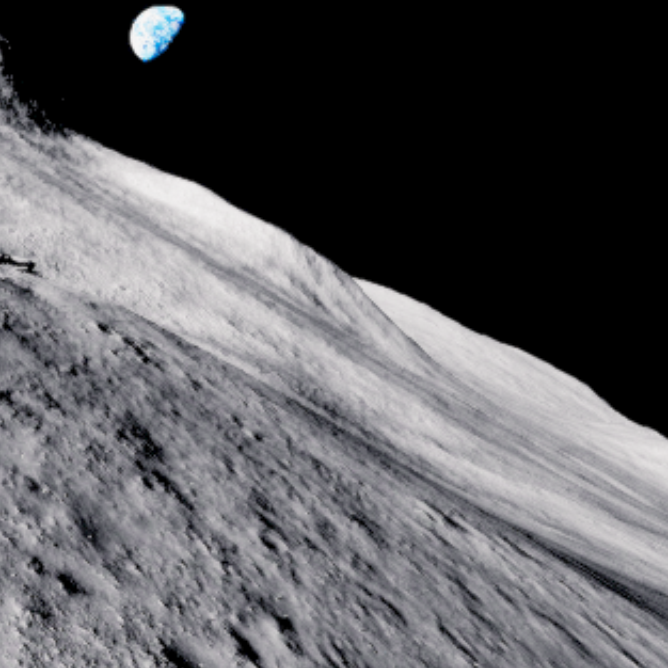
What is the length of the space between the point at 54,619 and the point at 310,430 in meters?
16.0

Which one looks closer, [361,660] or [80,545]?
[80,545]

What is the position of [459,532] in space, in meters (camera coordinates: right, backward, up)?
(3.16, -18.80, -5.31)

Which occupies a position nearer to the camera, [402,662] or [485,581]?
[402,662]

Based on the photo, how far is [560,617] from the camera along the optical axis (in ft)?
52.1

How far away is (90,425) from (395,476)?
12.7 metres

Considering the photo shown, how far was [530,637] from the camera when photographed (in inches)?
523

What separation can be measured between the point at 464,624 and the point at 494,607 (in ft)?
7.10

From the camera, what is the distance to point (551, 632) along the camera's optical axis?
14336 mm

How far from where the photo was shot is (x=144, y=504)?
9.29 m

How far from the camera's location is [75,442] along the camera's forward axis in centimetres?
1005

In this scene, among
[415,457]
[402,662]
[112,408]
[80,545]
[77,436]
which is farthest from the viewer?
[415,457]

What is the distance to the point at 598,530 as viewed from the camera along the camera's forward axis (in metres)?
67.3

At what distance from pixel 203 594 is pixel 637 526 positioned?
8024 centimetres

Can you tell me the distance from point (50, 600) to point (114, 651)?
785mm

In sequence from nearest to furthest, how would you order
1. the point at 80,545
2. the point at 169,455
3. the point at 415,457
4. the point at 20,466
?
the point at 80,545 → the point at 20,466 → the point at 169,455 → the point at 415,457

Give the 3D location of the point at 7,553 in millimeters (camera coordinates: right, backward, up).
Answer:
(-3278, -6383, -2213)

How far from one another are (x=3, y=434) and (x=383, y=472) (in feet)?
46.3

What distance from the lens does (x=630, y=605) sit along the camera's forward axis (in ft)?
75.1

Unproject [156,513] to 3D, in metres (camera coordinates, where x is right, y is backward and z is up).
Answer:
(-2.52, -9.26, -2.53)

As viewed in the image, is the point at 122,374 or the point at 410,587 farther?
the point at 122,374

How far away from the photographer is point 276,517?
38.9ft

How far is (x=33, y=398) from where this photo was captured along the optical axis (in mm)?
10872
